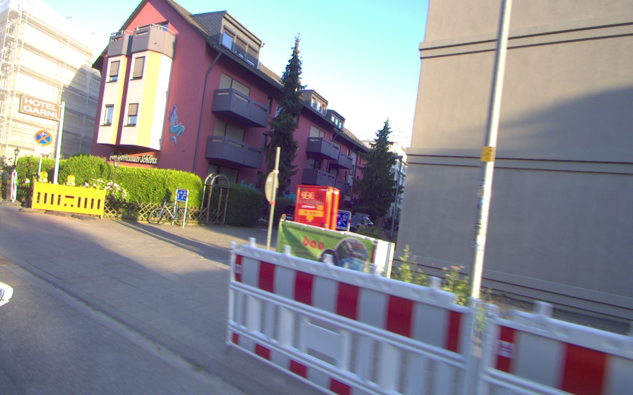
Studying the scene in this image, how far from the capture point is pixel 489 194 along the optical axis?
14.6 feet

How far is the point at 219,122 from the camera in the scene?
20.5 m

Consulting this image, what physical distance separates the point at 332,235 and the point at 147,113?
726 inches

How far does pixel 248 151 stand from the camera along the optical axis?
20681 millimetres

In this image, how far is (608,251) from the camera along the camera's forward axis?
271 inches

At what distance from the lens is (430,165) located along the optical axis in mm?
8839

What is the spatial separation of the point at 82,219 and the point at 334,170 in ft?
92.2

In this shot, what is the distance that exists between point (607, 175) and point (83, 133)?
128 feet

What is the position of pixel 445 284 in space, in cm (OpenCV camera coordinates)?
(328, 194, 839)

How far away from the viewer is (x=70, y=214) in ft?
38.6

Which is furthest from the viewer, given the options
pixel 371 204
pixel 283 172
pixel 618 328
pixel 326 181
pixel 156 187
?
pixel 371 204

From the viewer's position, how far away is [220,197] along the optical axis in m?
16.6

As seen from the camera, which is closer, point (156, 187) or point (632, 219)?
point (632, 219)

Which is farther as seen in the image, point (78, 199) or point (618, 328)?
point (78, 199)

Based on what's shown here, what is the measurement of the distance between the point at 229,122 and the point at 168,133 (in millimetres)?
3806

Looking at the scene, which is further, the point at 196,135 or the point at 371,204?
the point at 371,204

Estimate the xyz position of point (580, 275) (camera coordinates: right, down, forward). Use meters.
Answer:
(5.70, 1.45, 7.06)

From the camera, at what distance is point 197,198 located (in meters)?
15.3

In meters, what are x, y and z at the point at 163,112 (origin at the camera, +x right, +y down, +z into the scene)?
(-9.56, -5.60, 20.10)

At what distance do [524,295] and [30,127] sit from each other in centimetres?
3774

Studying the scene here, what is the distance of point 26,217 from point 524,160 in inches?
583

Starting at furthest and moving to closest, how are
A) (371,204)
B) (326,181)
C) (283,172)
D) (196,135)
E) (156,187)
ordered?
(371,204), (326,181), (283,172), (196,135), (156,187)

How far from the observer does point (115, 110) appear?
20.7 m
